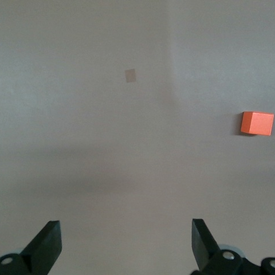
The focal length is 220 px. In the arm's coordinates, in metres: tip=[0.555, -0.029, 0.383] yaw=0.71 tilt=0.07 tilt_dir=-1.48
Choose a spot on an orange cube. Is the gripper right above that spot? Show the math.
Orange cube: pixel (257, 123)
Going straight down, the gripper lands at: (143, 142)
Gap right in the image ≈ 0.252 m
Gap up in the image ≈ 0.047 m
Image right, in the arm's axes = (cos(yaw), sin(yaw)) = (cos(0.71), sin(0.71)) = (0.758, 0.652)
Image up, in the arm's axes = (-sin(yaw), cos(yaw)) = (-0.652, 0.758)
Move = gap right × image right + gap up × image up = 0.252 × (0.758, 0.652) + 0.047 × (-0.652, 0.758) = (0.160, 0.200) m
Target = tip + move = (0.555, -0.029) + (0.160, 0.200) = (0.715, 0.171) m
Distance to move = √(0.160² + 0.200²) = 0.256 m
Lined up (within 0.02 m)? 0.256 ≥ 0.02, so no
